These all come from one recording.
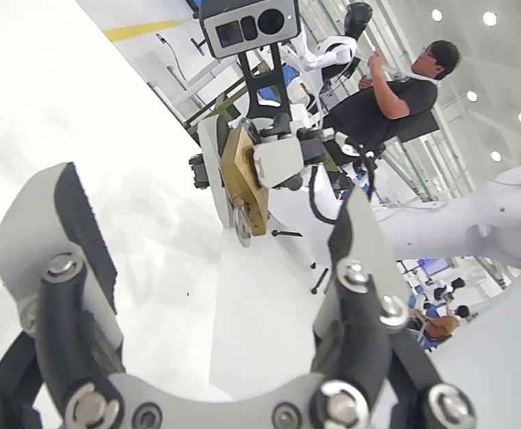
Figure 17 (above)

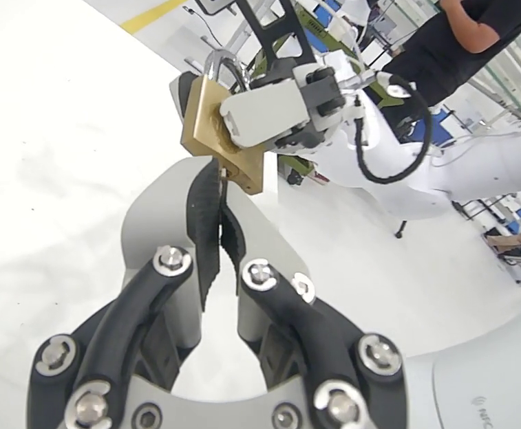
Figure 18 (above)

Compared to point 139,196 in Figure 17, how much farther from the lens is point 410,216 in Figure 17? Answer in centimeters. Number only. 12.6
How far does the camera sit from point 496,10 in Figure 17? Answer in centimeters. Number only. 370.9
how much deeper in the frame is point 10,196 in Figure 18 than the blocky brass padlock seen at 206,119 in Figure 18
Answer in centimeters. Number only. 13.1
